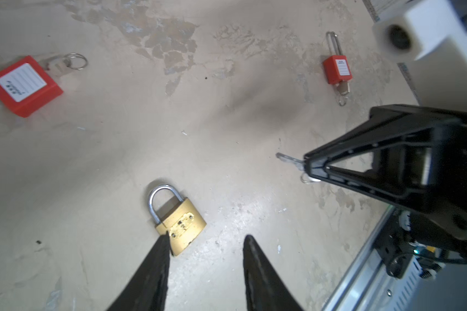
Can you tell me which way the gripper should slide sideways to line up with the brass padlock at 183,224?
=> left
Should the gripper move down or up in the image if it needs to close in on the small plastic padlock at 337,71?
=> up
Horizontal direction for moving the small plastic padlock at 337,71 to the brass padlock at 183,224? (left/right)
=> left
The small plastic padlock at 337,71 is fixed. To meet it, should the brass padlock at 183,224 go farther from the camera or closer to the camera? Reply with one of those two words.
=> farther
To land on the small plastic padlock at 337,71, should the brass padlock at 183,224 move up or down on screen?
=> up
